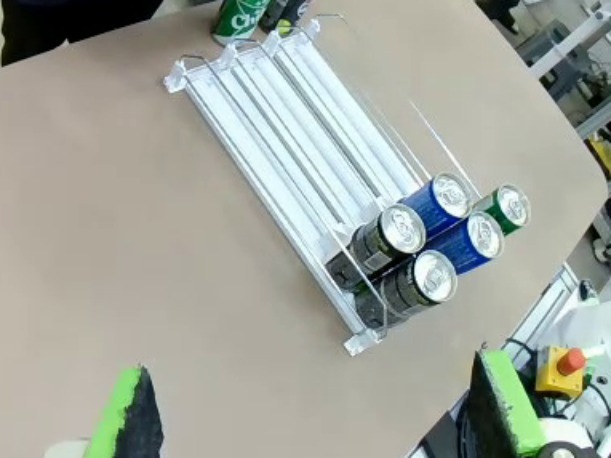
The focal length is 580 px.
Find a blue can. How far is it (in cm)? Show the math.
Pixel: (474, 242)
Endpoints: (456, 225), (482, 264)
Span in the image = √((482 - 456)² + (264 - 225)²) = 47 px
Physical span ≈ 4.8 cm
Depth = focal length · physical span / span in the image = 580 · 4.8 / 47 = 59.2 cm
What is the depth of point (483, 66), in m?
0.964
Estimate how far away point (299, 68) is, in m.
0.749
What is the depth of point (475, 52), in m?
0.971
